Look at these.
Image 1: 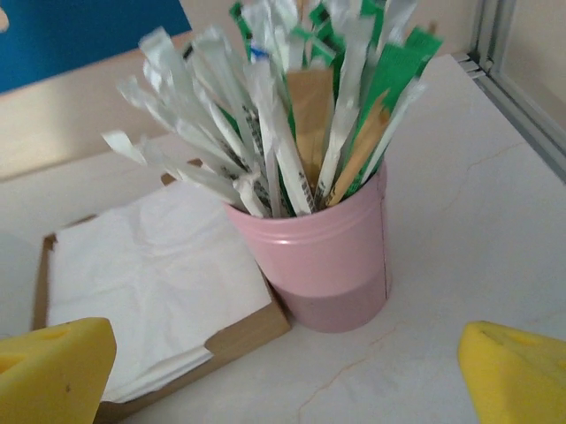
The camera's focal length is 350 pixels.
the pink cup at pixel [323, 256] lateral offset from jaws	Right by 2 centimeters.
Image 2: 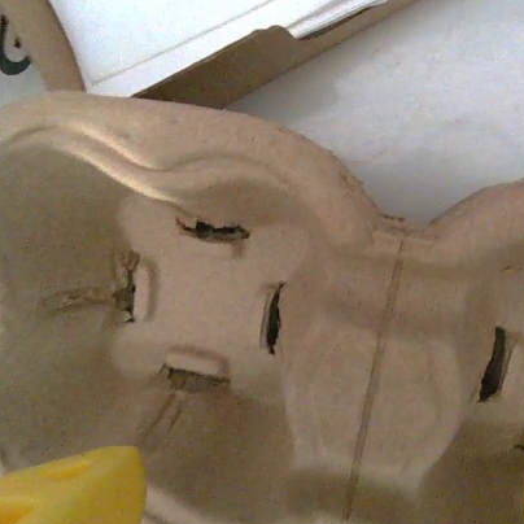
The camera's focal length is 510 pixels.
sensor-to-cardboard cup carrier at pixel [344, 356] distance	11 centimeters.
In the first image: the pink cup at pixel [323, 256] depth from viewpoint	20 centimeters.
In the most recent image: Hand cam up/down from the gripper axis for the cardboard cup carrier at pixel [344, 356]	Up.
